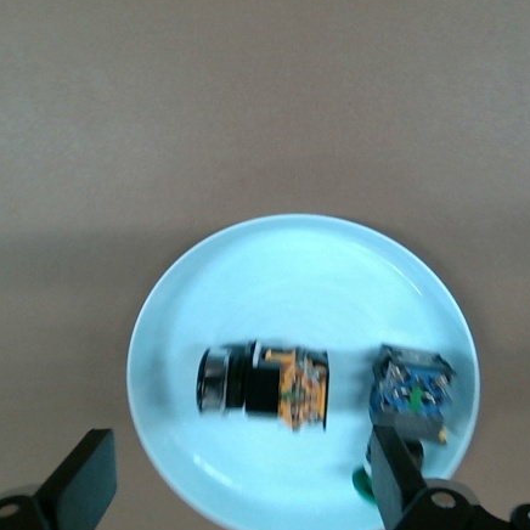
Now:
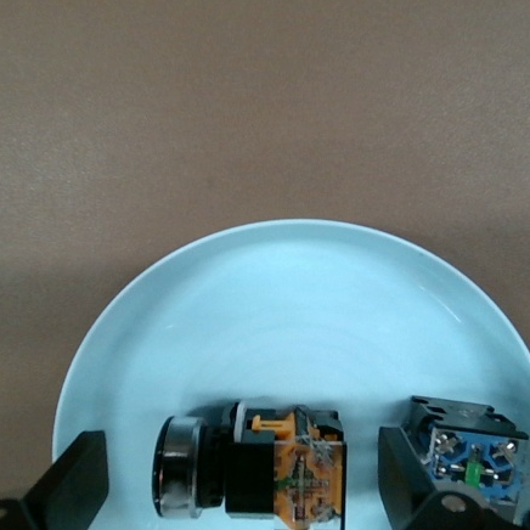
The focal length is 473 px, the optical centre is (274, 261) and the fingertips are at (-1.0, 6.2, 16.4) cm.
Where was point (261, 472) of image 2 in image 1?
[270, 387]
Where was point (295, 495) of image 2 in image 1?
[293, 403]
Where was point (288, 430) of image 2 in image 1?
[290, 360]
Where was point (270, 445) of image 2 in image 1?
[277, 370]
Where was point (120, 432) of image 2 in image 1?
[173, 359]
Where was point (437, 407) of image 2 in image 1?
[397, 351]
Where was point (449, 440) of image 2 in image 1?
[400, 372]
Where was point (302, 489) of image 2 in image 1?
[297, 399]
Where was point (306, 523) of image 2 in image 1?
[300, 422]
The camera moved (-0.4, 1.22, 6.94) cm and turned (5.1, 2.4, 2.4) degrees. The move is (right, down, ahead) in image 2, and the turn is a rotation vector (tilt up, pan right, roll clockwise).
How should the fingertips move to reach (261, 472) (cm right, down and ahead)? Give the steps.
Same point in image 1: (270, 387)
Lens distortion: small
With the camera's turn undone = (270, 387) rotated by (-5.1, -2.4, -2.4) degrees = (256, 434)
Shift in y = 434 - 472 = -38 px
Pixels from centre = 434 - 261 = 173 px
Depth = (focal length * move down - pixels from centre * move ahead) / shift = (473 * 1.22 - 173 * 6.94) / (-38) = (577.06 - 1200.62) / (-38) = -623.56 / (-38) = 16.4 cm
Right of the camera = (x - centre x) * depth / focal length = (261 - 274) * 16.4 / 473 = -0.5 cm
Down from the camera = (y - centre y) * depth / focal length = (472 - 261) * 16.4 / 473 = 7.3 cm
Offset = (right, down, depth) - fingertips = (-0.5, 7.3, 16.4) - (-1.0, 6.2, 16.4) = (0.5, 1.1, 0.0) cm
Between the fingers? maybe
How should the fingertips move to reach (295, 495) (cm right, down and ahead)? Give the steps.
Same point in image 1: (293, 403)
Lens distortion: small
With the camera's turn undone = (293, 403) rotated by (-5.1, -2.4, -2.4) degrees = (280, 450)
Shift in y = 450 - 495 = -45 px
Pixels from centre = 450 - 261 = 189 px
Depth = (focal length * move down - pixels from centre * move ahead) / shift = (473 * 1.22 - 189 * 6.94) / (-45) = (577.06 - 1311.66) / (-45) = -734.6 / (-45) = 16.3 cm
Right of the camera = (x - centre x) * depth / focal length = (295 - 274) * 16.3 / 473 = 0.7 cm
Down from the camera = (y - centre y) * depth / focal length = (495 - 261) * 16.3 / 473 = 8.1 cm
Offset = (right, down, depth) - fingertips = (0.7, 8.1, 16.3) - (-1.0, 6.2, 16.4) = (1.7, 1.9, -0.1) cm
Between the fingers? no
